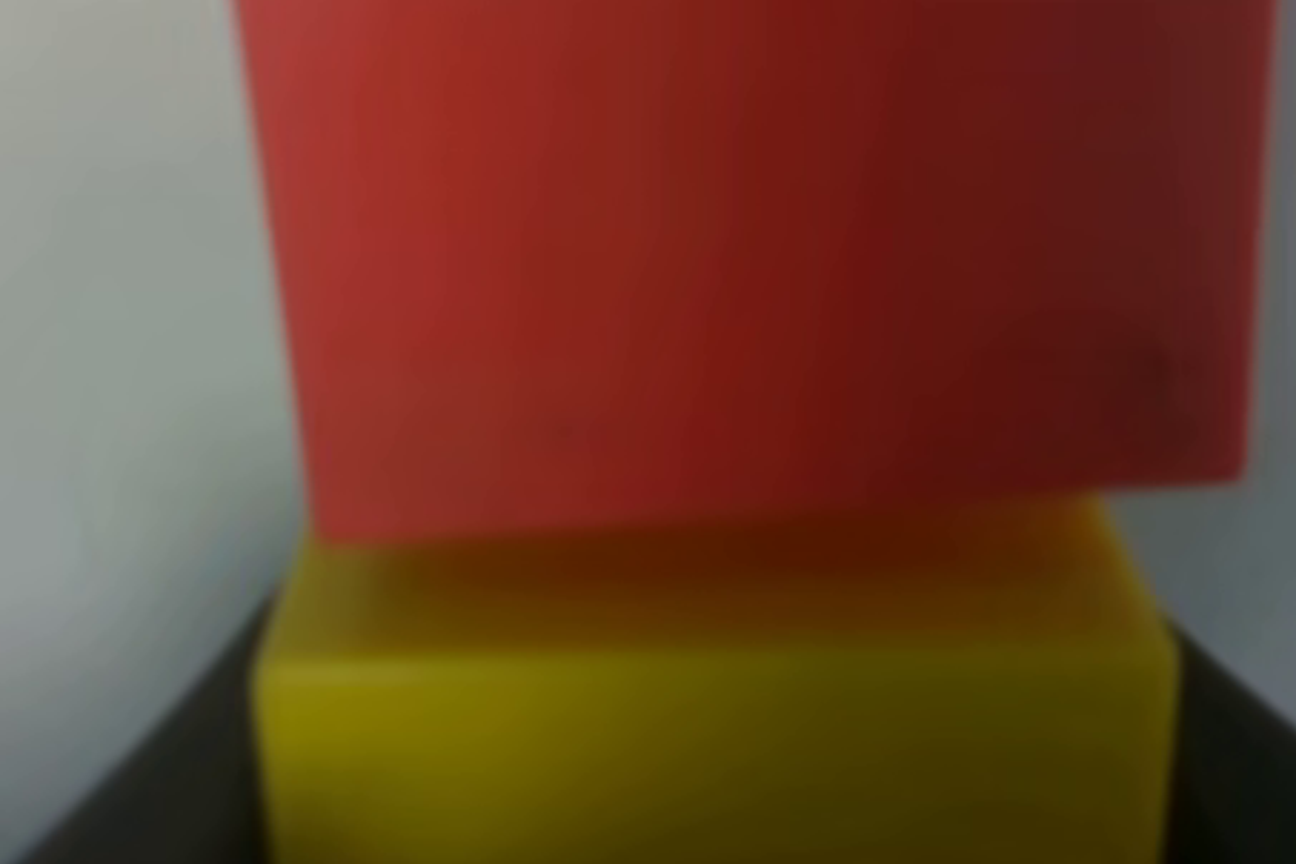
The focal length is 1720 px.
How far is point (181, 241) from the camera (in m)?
0.11
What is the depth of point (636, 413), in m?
0.08
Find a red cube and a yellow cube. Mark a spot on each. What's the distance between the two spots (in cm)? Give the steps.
Red cube: pixel (736, 12), depth ≈ 7.3 cm
Yellow cube: pixel (708, 702), depth ≈ 8.6 cm
Offset across the image ≈ 3.3 cm
Depth offset = 8.6 - 7.3 = 1.3 cm
Straight-line distance = √(offset across the image² + depth offset²) = √(3.3² + 1.3²) = 3.5 cm
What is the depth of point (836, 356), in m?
0.08
